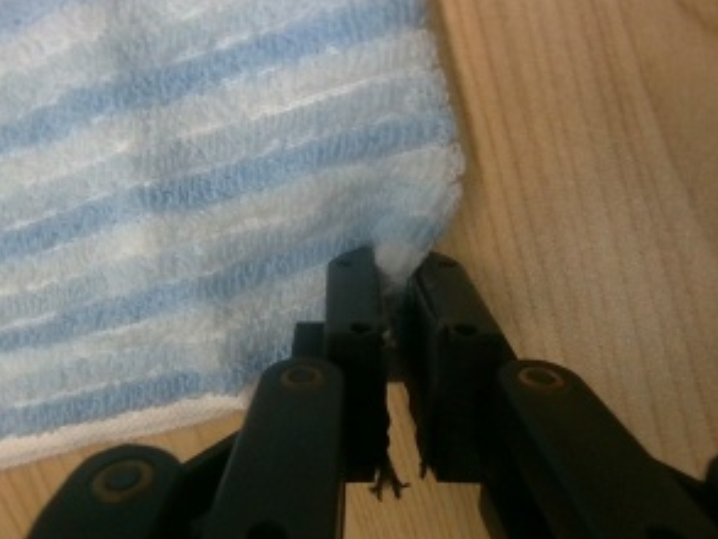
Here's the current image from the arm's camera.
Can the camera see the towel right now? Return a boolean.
true
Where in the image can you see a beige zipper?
I can't tell, because I don't see any beige zipper.
